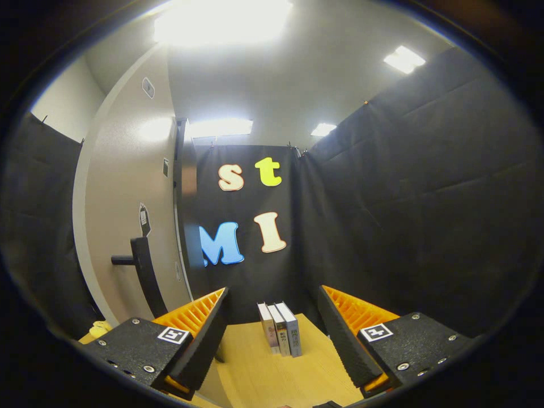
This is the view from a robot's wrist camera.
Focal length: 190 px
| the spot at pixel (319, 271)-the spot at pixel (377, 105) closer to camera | the spot at pixel (377, 105) |
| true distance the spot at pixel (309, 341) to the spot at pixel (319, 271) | 54 cm |
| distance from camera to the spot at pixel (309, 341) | 57 cm |
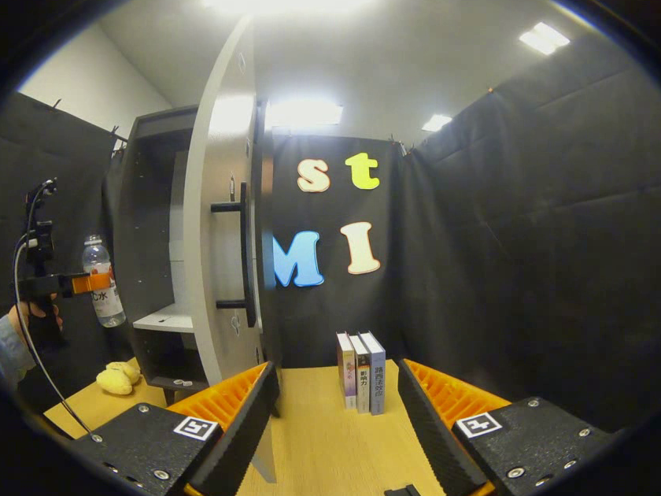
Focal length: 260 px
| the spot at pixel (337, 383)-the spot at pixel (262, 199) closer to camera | the spot at pixel (262, 199) |
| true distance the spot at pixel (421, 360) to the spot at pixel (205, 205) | 124 cm |
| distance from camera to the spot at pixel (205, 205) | 19 cm |
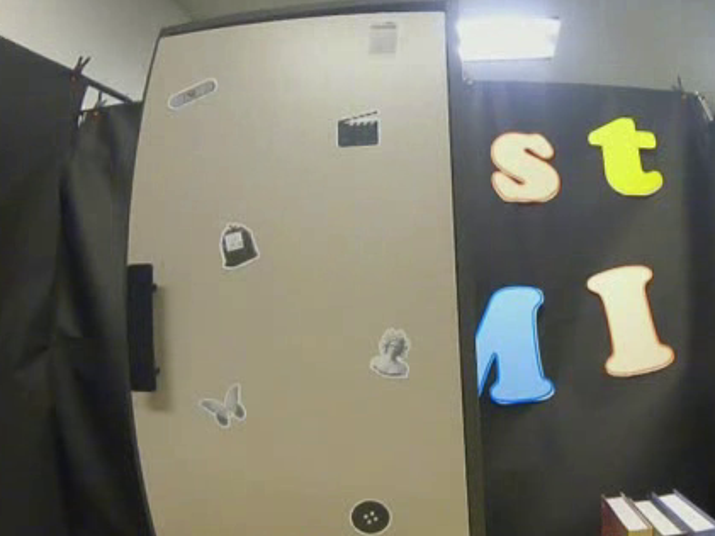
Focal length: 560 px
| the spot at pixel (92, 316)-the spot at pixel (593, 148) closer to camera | the spot at pixel (92, 316) |
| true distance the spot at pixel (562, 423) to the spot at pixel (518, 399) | 12 cm |
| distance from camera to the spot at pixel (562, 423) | 114 cm |
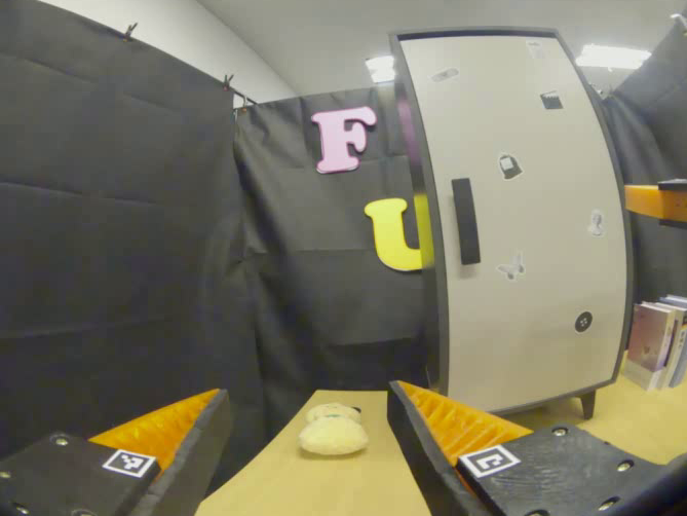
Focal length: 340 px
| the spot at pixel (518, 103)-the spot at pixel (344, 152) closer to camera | the spot at pixel (518, 103) |
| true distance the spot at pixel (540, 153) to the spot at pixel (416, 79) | 28 cm |
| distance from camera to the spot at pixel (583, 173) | 47 cm |
